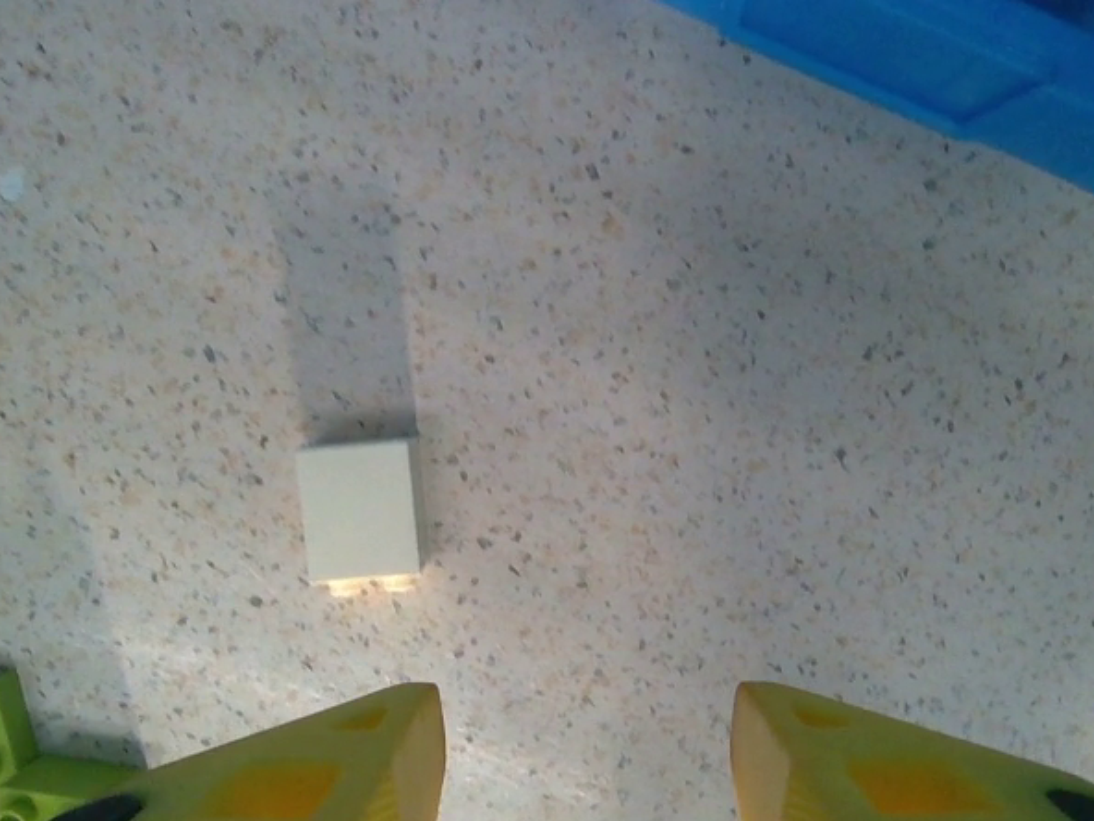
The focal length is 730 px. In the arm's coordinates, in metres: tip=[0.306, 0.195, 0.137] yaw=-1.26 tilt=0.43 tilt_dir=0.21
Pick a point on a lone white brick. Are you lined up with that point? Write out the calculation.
Lone white brick: pixel (363, 513)
Going straight down, the gripper lands at: (567, 553)
Offset right in the picture ≈ -0.057 m
Offset up in the picture ≈ 0.015 m
Picture right, in the arm's axes = (cos(yaw), sin(yaw)) = (cos(-1.26), sin(-1.26)) = (0.306, -0.952)
Picture up, in the arm's axes = (-sin(yaw), cos(yaw)) = (0.952, 0.306)
Move = offset right × picture right + offset up × picture up = -0.057 × (0.306, -0.952) + 0.015 × (0.952, 0.306) = (-0.003, 0.059) m
Goal = tip + move = (0.306, 0.195) + (-0.003, 0.059) = (0.303, 0.254) m
Distance to move = √((-0.003)² + 0.059²) = 0.059 m
Lined up (within 0.02 m)? 0.059 ≥ 0.02, so no
